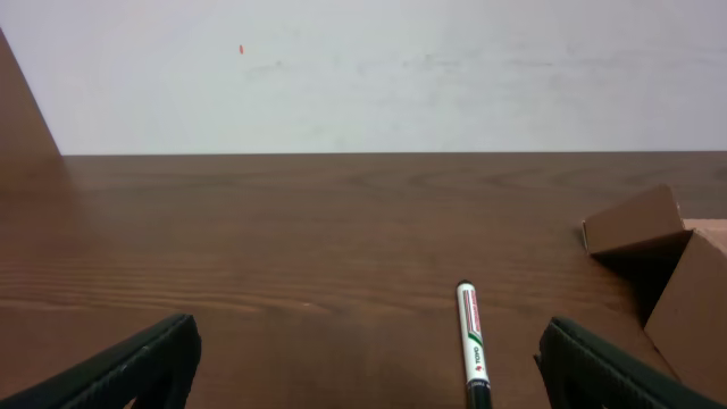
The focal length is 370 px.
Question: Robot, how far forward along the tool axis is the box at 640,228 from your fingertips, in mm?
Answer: 191

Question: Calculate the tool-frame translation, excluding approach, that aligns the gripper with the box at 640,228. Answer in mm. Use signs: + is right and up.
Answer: (226, -77)

